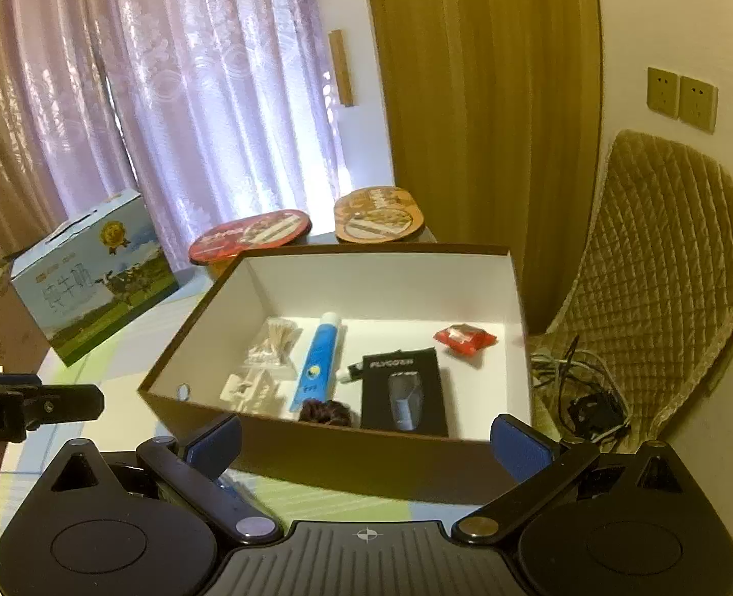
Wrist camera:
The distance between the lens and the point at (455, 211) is 28.6 inches.
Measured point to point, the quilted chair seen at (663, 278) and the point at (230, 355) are 27.8 inches apart.
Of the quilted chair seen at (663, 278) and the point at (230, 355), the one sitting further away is the quilted chair seen at (663, 278).
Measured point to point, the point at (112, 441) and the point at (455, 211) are 27.6 inches apart.
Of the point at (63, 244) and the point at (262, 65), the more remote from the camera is the point at (262, 65).
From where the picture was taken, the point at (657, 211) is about 20.4 inches away.
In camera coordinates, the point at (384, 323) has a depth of 18.9 inches.
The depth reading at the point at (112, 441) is 14.9 inches.
